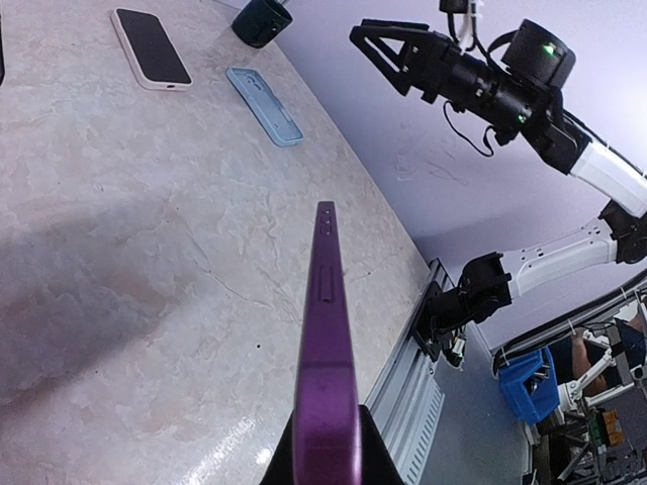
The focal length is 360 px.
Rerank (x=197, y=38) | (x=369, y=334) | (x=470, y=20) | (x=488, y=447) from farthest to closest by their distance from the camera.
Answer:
1. (x=488, y=447)
2. (x=197, y=38)
3. (x=369, y=334)
4. (x=470, y=20)

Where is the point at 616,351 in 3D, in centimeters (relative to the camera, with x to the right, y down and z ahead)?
(67.8, 25.2, 61.0)

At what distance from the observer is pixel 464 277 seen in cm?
54.2

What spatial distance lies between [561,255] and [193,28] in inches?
26.40

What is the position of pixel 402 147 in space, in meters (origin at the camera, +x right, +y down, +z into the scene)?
(0.170, -0.209, 0.747)

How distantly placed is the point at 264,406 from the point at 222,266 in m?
0.126

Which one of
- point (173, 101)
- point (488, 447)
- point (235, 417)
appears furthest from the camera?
point (488, 447)

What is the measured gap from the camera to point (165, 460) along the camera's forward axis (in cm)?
18.1

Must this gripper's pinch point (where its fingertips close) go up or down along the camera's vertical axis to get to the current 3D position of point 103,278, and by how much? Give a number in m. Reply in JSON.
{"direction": "up", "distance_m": 0.026}

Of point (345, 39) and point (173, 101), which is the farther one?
point (345, 39)

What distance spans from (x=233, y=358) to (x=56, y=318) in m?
0.138

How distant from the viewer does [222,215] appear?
33.7 cm

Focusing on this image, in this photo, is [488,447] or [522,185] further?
[522,185]

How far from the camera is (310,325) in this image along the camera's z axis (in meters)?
0.078

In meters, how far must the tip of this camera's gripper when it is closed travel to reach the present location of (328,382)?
0.039

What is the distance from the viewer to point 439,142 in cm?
71.1

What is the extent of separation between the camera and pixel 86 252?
210 millimetres

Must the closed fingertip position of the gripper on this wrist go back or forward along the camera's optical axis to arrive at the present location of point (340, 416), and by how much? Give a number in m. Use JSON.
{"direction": "back", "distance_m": 0.036}

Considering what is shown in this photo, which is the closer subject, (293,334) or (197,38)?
(293,334)

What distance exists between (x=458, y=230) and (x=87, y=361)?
722mm

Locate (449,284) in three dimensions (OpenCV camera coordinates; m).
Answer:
(0.277, 0.092, 0.760)

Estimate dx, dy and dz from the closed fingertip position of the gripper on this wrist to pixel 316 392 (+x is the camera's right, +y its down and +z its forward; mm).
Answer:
(-3, -23, -32)

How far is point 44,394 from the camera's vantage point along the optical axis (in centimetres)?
14.6

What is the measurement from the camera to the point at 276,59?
65.9cm

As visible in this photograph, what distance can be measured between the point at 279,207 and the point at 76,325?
0.887ft

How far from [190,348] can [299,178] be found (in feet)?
0.998

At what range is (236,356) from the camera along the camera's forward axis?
0.882 ft
